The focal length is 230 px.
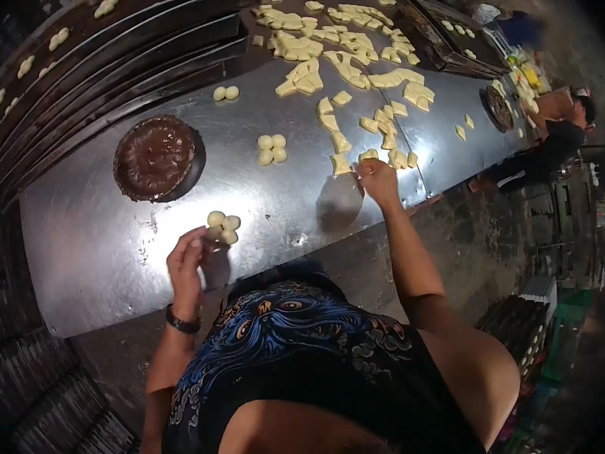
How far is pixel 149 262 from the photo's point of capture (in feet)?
1.36

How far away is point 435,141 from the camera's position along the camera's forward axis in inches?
23.58

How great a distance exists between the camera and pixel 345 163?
0.51 m

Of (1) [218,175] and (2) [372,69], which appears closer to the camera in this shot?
(1) [218,175]

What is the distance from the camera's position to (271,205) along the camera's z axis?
48.4cm

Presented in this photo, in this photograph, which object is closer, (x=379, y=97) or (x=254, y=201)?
(x=254, y=201)

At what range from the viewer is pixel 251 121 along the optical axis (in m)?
0.48

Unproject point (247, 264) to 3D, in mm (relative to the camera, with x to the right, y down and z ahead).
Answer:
(-113, 77, 466)

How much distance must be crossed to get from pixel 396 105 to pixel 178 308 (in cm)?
70.6

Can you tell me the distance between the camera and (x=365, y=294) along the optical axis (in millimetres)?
1368

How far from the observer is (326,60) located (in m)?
0.53

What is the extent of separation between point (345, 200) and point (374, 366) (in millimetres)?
399

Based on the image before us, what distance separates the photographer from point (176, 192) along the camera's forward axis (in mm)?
440

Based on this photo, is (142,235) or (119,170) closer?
(119,170)

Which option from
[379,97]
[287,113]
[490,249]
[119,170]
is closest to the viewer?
[119,170]

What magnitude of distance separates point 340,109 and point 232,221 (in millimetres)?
375

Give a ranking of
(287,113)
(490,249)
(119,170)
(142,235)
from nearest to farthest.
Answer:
(119,170) < (142,235) < (287,113) < (490,249)

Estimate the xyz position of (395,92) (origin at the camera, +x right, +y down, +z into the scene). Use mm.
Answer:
(282, -401, 572)

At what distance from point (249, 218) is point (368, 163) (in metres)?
0.28

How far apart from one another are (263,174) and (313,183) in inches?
4.28

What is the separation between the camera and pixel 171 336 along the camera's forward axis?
290 mm

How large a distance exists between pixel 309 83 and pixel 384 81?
0.25 m

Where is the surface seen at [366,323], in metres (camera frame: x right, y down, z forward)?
(0.067, 0.100, 0.222)
